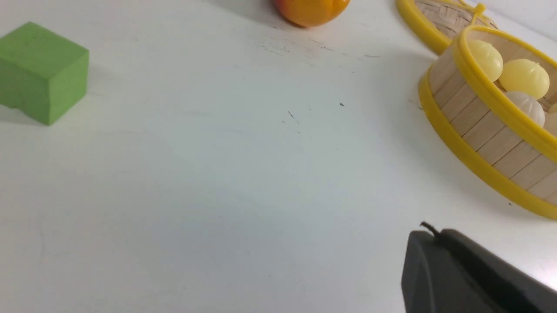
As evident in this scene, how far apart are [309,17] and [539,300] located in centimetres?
34.3

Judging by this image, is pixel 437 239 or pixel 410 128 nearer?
pixel 437 239

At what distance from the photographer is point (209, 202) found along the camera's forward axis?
22.4cm

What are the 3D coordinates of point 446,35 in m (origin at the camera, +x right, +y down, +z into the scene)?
(0.216, -0.164, 0.516)

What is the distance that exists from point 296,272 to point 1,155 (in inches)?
6.33

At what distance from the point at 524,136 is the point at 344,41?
198 mm

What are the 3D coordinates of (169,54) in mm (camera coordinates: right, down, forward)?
(-83, -80, 294)

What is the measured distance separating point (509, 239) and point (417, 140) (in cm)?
10.8

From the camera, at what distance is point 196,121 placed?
0.858 feet

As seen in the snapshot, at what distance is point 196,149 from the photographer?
0.245 meters

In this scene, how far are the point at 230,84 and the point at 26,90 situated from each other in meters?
0.137

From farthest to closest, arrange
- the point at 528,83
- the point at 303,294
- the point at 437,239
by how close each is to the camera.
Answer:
the point at 528,83
the point at 303,294
the point at 437,239

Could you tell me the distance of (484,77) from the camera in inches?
13.67

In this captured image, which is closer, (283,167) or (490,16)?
(283,167)

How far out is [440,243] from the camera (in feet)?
0.344

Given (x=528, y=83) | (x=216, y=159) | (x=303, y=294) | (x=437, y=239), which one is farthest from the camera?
(x=528, y=83)

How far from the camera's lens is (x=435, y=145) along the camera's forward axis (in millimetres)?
365

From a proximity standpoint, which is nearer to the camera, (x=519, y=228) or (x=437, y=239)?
(x=437, y=239)

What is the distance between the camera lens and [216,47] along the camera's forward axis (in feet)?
1.066

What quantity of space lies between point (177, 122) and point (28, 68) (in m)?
0.086

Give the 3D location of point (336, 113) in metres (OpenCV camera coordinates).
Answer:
(0.047, -0.041, 0.333)

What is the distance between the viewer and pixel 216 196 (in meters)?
0.228

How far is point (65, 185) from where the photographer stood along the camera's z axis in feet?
0.647
